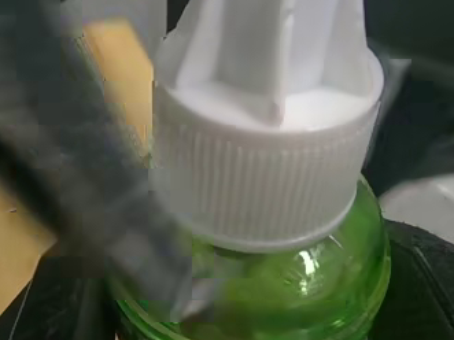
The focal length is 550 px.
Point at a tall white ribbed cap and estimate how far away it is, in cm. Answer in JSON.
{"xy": [269, 77], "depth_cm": 5.5}
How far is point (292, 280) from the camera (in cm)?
6.5
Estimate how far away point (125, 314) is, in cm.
7.3
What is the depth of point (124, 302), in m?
0.07
